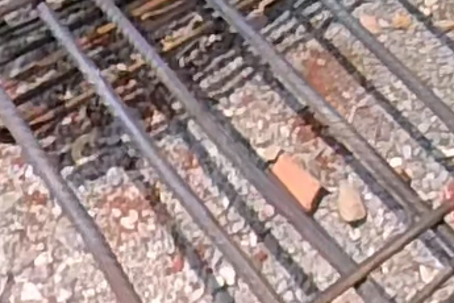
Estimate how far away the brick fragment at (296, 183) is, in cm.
65.7
